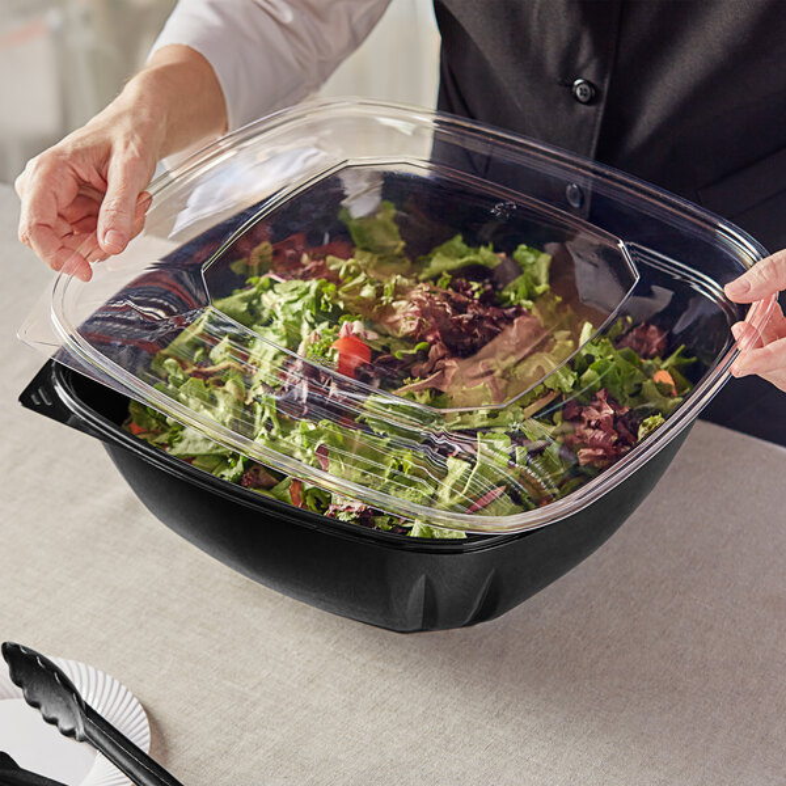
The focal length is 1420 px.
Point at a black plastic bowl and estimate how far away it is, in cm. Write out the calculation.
Location: (334, 544)
Edges: (20, 397), (560, 575)
Size in pixels = sqrt((560 - 20)**2 + (575 - 397)**2) = 569 px
True size ~ 30.9 cm
Distance from the camera = focal length * true size / size in pixels = 1420 * 30.9 / 569 = 77.1 cm
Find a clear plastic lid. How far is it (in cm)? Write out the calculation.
Location: (417, 311)
Edges: (55, 284), (752, 337)
Size in pixels = sqrt((752 - 55)**2 + (337 - 284)**2) = 699 px
True size ~ 41.5 cm
Distance from the camera = focal length * true size / size in pixels = 1420 * 41.5 / 699 = 84.3 cm
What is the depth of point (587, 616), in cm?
85.1
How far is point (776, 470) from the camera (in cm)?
95.0
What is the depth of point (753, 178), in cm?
103.3
